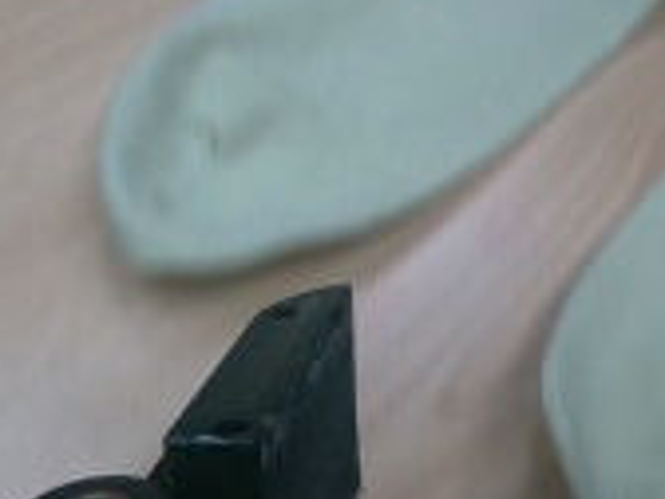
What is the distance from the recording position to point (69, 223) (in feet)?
0.56

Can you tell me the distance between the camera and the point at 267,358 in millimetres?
83

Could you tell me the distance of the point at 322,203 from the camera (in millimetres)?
173

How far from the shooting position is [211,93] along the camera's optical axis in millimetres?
189

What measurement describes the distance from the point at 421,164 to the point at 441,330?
0.04 metres

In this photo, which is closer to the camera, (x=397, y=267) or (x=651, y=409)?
(x=651, y=409)

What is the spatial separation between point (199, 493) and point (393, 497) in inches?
2.93

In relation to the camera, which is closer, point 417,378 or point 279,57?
point 417,378

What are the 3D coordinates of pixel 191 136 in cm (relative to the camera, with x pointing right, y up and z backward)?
(-2.7, 2.2, -18.3)

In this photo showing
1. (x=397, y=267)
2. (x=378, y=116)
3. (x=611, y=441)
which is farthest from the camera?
(x=378, y=116)

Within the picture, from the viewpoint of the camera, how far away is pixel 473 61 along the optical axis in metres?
0.20

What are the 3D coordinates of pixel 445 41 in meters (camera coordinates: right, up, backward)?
(0.026, 0.047, -0.198)

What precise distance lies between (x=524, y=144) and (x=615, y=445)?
6.9cm

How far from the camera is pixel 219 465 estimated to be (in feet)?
0.23

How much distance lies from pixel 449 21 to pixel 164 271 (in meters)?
0.09

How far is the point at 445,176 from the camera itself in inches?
6.94

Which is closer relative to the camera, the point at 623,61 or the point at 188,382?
the point at 188,382

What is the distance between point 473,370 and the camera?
15.1cm

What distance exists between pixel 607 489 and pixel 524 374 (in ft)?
0.08

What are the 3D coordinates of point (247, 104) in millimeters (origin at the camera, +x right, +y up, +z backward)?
(-16, 30, -187)

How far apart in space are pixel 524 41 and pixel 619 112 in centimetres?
2.9

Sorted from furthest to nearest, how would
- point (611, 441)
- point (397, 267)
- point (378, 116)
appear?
point (378, 116), point (397, 267), point (611, 441)

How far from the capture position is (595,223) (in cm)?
16.9
